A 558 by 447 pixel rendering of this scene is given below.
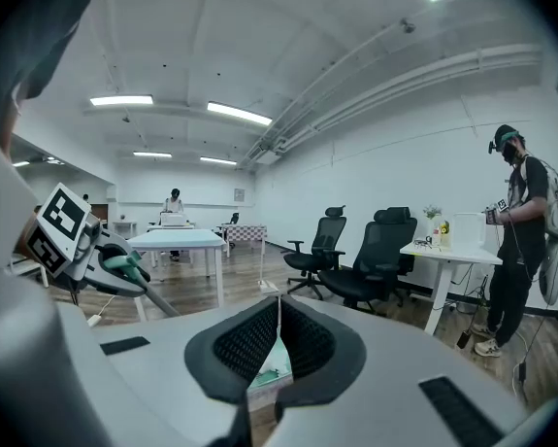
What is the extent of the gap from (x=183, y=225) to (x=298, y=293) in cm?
250.3

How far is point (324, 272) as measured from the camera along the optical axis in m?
1.231

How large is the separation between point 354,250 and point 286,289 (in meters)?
1.397

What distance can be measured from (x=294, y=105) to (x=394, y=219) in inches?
121.95

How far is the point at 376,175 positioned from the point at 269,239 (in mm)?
3837

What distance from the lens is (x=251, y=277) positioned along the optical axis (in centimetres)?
222.7

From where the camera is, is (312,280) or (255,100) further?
(255,100)

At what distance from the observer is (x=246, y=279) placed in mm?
2141

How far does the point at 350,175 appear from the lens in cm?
243.8

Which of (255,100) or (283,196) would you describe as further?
(283,196)

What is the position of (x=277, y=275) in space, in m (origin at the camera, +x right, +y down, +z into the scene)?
(-0.033, 0.853, 2.325)

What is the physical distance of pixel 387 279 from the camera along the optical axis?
2.838 ft

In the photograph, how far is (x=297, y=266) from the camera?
158.3cm

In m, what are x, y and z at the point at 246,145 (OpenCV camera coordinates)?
(-1.087, -2.563, 4.413)

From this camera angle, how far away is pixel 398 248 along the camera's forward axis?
1035 mm

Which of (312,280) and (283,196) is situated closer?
(312,280)

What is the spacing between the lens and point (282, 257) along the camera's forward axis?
3.382 m

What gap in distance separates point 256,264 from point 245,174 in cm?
419.5

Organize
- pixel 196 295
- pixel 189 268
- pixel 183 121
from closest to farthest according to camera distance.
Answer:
pixel 196 295 < pixel 189 268 < pixel 183 121

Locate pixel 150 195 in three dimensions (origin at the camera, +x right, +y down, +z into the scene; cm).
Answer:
(-457.9, -98.4, 422.3)

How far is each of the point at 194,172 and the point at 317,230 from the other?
16.697 ft

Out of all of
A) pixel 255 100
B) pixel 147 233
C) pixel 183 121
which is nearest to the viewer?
pixel 147 233

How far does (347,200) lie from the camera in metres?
2.509
